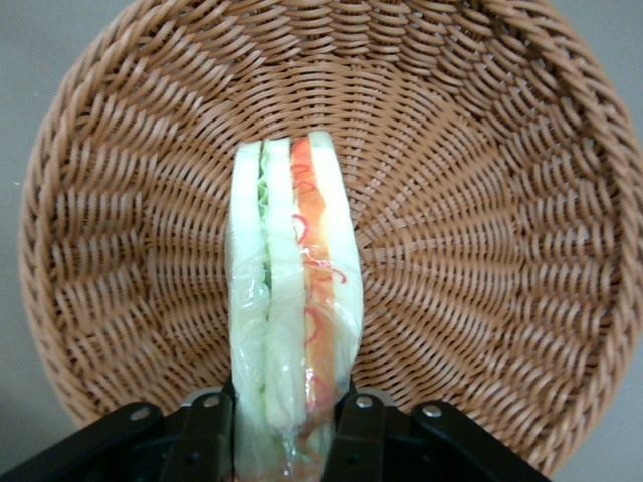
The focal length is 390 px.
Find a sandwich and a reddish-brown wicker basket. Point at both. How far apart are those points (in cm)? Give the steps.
Sandwich: at (292, 302), depth ≈ 13.0 cm
Reddish-brown wicker basket: at (482, 231), depth ≈ 21.4 cm
Offset across the image ≈ 10.1 cm
Depth offset = 21.4 − 13.0 = 8.4 cm
Total distance = √(offset across the image² + depth offset²) = √(10.1² + 8.4²) = 13.1 cm
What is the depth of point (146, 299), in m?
0.222
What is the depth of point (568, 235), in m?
0.198
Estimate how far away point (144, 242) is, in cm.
21.8
